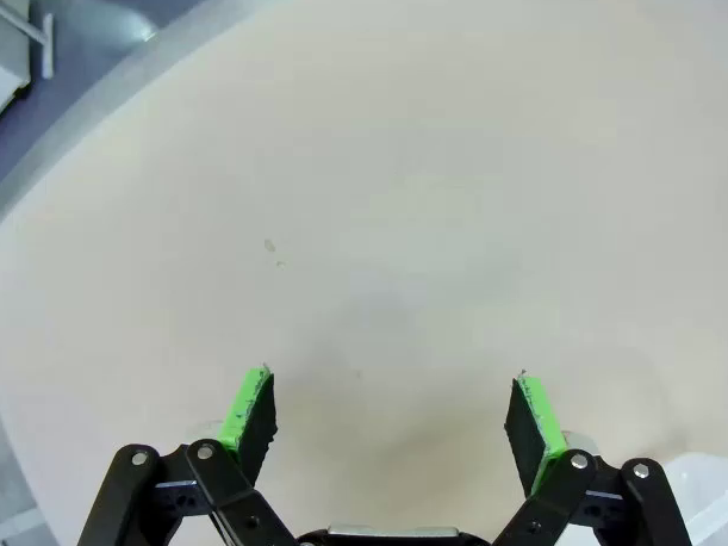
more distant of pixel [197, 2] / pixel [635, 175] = pixel [197, 2]
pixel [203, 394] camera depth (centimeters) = 25.5
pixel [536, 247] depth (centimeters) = 23.2
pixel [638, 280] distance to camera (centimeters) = 21.9
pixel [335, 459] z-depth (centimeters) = 23.7
